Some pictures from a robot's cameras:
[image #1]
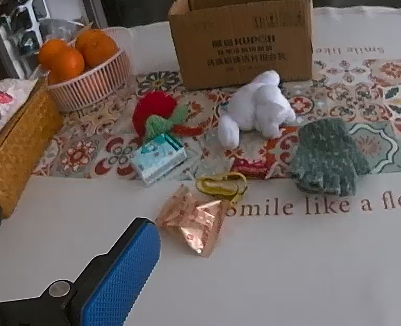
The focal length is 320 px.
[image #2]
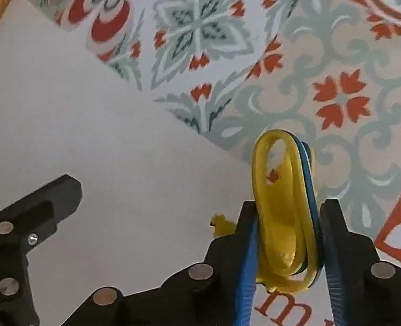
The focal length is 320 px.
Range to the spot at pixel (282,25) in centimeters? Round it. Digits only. 15
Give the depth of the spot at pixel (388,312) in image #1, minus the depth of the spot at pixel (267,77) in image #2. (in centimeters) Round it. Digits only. 9
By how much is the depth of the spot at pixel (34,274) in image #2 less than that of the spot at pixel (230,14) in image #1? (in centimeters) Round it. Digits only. 25
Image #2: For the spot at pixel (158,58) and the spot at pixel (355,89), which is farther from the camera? spot at pixel (158,58)
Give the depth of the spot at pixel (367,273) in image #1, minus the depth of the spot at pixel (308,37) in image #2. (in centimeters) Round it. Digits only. 14
